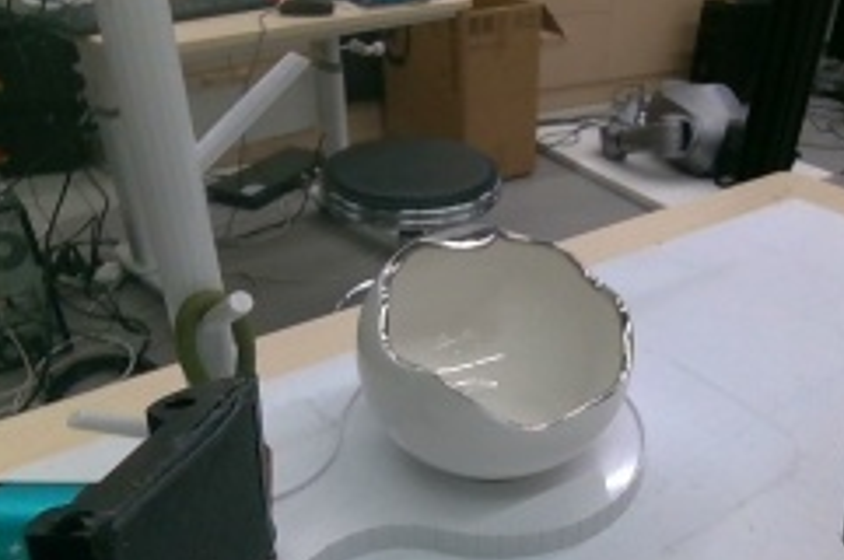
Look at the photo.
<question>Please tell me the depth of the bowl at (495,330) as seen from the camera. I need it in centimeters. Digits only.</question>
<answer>41.7</answer>
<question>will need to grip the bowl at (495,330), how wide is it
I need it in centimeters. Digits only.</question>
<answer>13.0</answer>
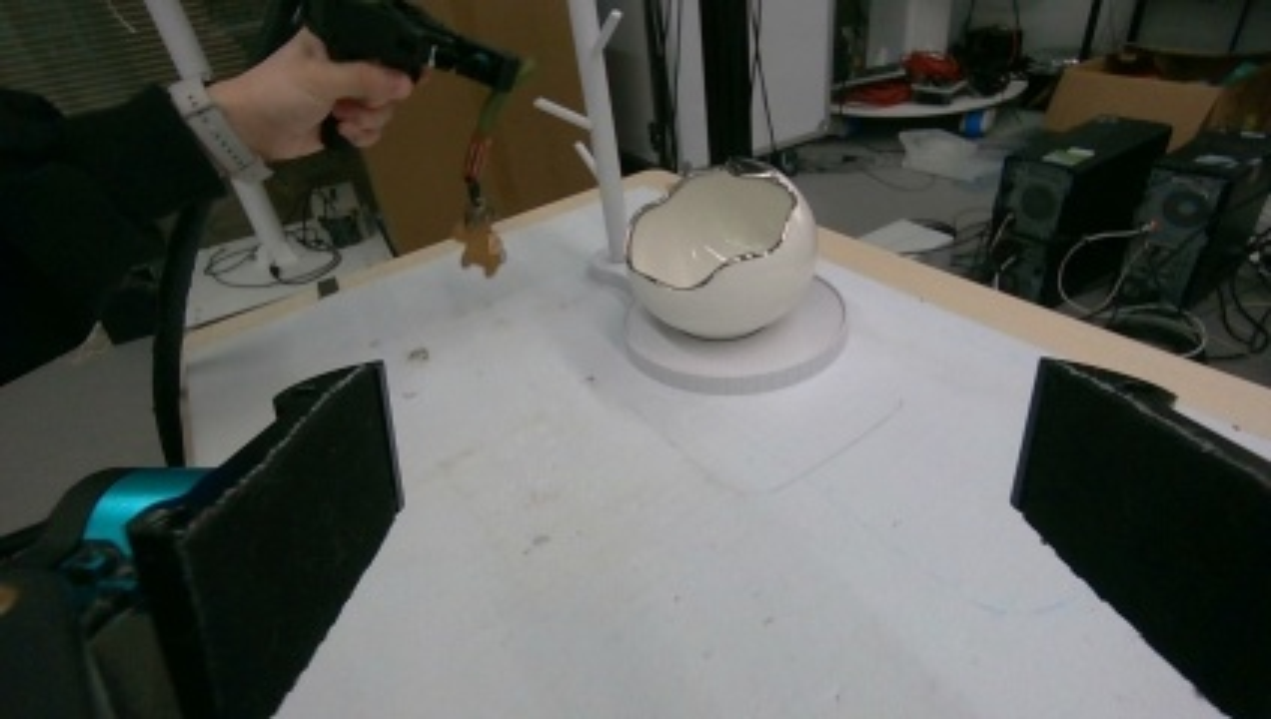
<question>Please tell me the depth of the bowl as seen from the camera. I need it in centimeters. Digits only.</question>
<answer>49.4</answer>
